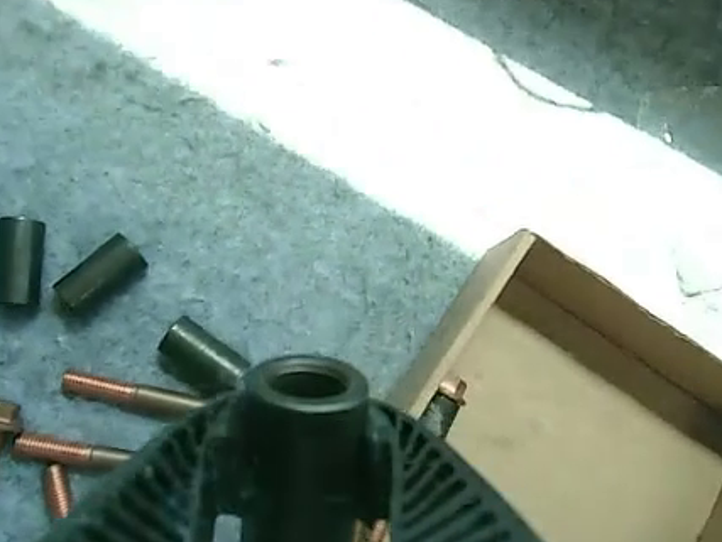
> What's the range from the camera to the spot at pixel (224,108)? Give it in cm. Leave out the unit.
32.9
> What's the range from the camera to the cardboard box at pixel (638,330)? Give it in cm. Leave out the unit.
31.3
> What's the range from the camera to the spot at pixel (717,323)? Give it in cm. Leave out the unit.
35.0
